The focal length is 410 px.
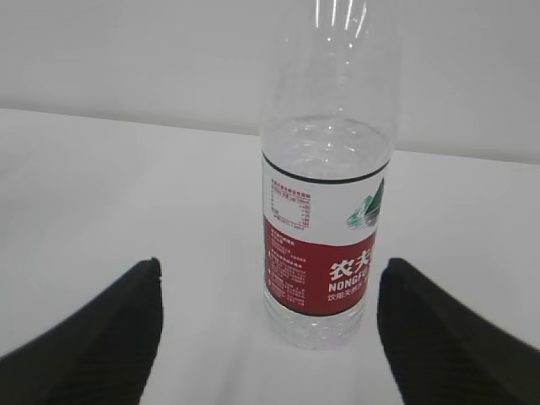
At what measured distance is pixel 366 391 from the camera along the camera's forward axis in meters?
0.23

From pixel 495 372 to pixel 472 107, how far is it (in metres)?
0.40

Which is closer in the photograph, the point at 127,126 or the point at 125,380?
the point at 125,380

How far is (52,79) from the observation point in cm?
50.2

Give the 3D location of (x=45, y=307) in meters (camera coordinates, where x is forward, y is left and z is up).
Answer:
(0.277, 0.150, -0.080)

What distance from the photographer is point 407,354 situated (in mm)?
96

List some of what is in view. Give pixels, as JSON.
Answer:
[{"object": "Nongfu Spring water bottle", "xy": [325, 229]}]

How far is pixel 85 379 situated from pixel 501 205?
375 millimetres

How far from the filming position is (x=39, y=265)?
1.015 feet

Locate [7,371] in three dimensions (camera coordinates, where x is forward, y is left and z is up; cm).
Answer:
(6.6, 4.2, -2.9)

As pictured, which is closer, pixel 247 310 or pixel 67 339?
pixel 67 339

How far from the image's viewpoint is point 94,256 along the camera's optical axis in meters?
0.32

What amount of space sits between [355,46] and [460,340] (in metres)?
0.37

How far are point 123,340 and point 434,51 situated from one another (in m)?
0.39

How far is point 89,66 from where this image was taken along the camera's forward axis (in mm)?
481

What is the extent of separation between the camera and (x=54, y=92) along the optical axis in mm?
513

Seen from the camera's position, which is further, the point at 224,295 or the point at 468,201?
the point at 468,201

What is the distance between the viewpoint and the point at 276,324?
25.0 centimetres
